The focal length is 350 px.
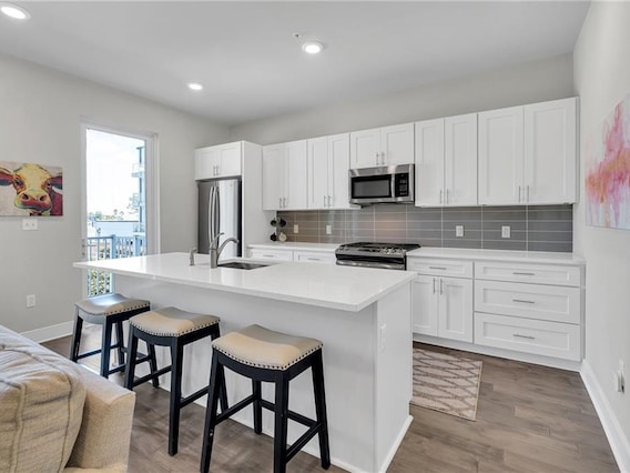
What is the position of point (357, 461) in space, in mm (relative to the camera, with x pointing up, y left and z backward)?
(-1083, -206, -1691)

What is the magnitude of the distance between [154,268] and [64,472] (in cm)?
163

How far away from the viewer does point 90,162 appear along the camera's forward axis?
394cm

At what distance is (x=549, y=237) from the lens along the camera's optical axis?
3286 mm

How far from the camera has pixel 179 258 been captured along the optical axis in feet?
9.41

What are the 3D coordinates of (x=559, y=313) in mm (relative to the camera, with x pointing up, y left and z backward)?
(-607, -1927, -2757)

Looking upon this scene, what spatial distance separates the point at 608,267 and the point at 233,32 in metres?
3.11

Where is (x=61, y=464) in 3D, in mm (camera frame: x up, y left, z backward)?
(-499, 554, -770)

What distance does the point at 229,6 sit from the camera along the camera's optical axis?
8.19 ft

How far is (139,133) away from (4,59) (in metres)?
1.39

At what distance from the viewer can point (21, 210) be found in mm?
3333

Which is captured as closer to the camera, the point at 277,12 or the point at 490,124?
the point at 277,12

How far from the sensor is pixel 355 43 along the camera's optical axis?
302 cm

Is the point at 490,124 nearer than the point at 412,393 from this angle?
No

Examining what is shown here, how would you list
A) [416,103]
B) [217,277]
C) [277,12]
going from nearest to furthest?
[217,277] < [277,12] < [416,103]

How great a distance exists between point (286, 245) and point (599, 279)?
3.04m

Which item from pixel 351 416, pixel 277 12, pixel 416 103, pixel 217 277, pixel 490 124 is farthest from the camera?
pixel 416 103

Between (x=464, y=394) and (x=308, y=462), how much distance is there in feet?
4.12

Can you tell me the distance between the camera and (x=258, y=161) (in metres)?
4.70

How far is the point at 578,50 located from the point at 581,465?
310 cm

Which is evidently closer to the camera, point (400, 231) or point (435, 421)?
point (435, 421)

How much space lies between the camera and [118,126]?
4113 mm

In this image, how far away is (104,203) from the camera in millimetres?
4145
